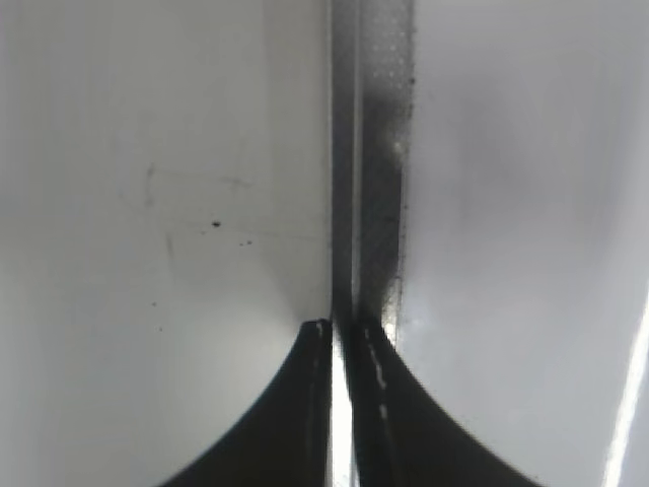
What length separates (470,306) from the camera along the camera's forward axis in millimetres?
121

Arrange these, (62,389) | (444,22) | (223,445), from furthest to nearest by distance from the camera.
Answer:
1. (62,389)
2. (444,22)
3. (223,445)

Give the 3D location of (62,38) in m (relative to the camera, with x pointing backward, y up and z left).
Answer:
(-0.100, 0.037, 0.052)

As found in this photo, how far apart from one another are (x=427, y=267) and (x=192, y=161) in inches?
2.32

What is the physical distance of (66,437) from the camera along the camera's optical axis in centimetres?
13.2

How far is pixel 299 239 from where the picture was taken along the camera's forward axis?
0.378 ft

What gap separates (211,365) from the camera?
0.126 m

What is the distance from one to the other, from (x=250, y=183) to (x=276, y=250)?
0.017m

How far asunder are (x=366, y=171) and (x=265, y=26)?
0.119 feet

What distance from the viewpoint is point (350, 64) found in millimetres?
103

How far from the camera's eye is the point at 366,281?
0.389 feet

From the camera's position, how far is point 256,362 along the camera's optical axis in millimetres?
127

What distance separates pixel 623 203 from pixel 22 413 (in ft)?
0.512

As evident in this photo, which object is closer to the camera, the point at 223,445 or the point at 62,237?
the point at 223,445

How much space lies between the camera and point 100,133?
10.7 cm

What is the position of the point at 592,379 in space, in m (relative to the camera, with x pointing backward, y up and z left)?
(-0.129, -0.039, -0.069)

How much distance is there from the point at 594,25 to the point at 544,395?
3.50 inches

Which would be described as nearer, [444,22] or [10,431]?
[444,22]

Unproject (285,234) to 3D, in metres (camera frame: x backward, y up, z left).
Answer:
(-0.115, -0.002, 0.009)

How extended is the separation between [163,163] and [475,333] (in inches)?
3.30

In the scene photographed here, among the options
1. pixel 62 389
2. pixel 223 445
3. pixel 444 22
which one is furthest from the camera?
pixel 62 389

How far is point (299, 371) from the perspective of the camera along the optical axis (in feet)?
0.302

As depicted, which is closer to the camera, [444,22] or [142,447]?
[444,22]
